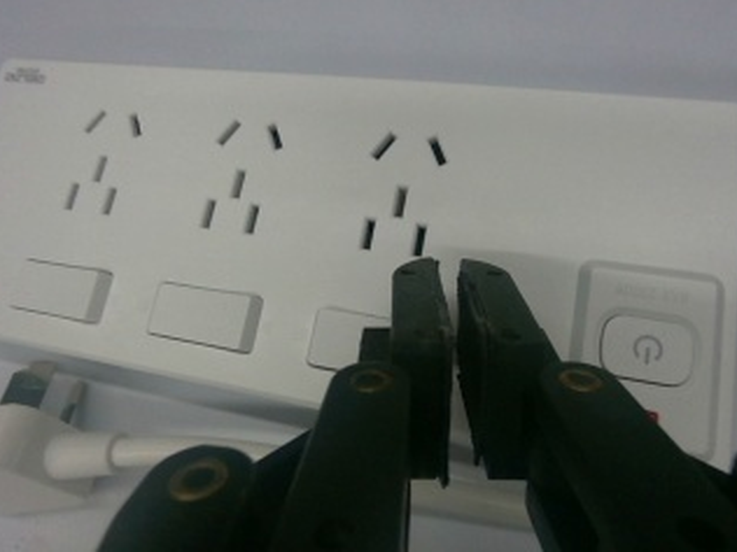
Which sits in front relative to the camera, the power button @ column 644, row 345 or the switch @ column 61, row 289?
The power button.
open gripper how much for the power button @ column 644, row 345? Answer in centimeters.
1.8 centimeters.
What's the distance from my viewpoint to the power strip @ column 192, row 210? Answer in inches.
5.2 inches.
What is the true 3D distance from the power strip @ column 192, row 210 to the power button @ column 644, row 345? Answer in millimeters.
114 millimeters.
